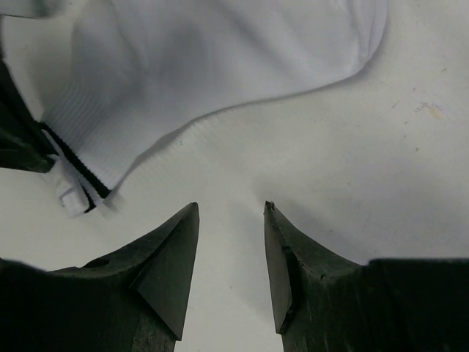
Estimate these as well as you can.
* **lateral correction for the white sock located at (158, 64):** left
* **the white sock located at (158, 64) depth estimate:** 19 centimetres
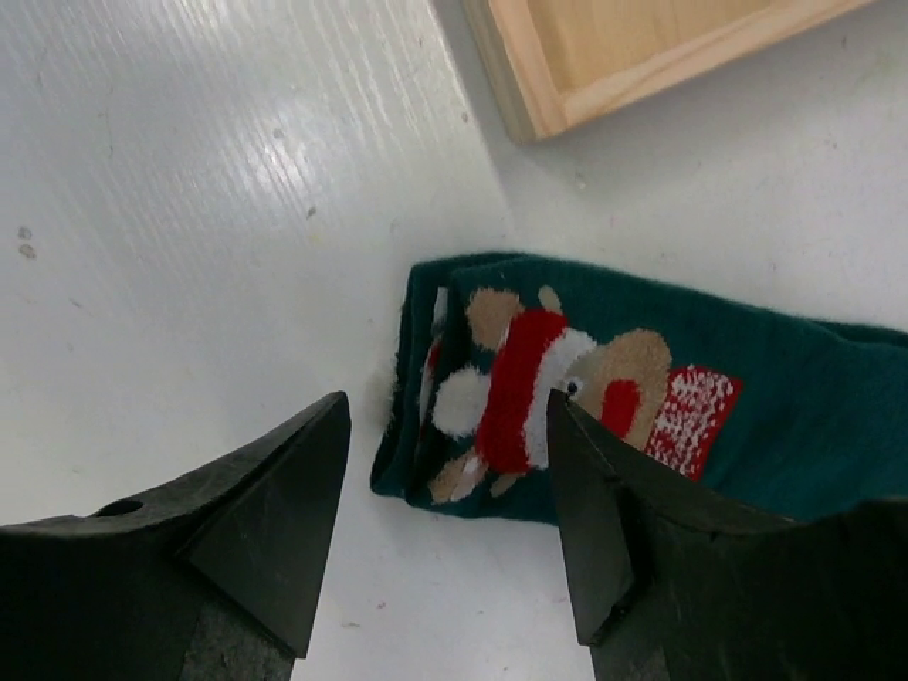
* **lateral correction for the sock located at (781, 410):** right
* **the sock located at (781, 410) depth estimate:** 17 centimetres
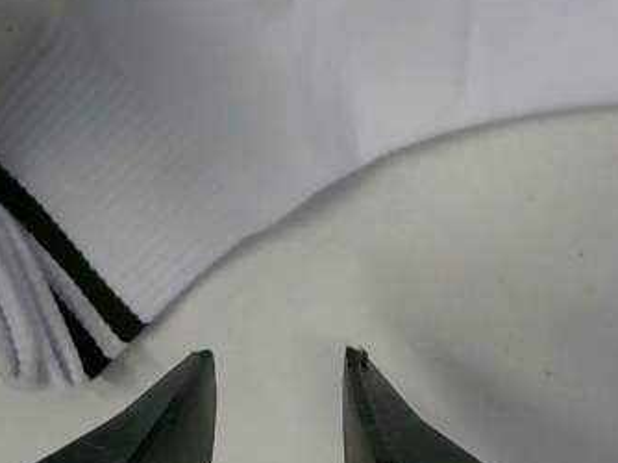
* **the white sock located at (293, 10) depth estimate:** 18 centimetres
